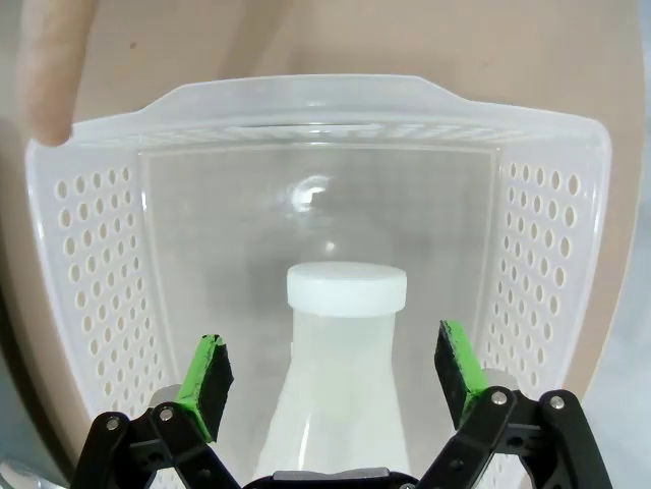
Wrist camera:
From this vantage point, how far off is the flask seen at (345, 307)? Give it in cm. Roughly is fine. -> 12
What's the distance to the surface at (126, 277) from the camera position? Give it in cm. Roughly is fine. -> 18
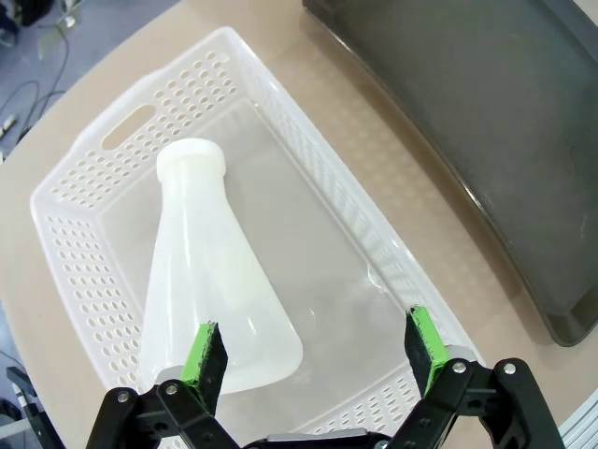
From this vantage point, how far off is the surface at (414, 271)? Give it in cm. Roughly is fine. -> 17
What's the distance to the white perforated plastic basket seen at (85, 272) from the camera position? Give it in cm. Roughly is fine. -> 23
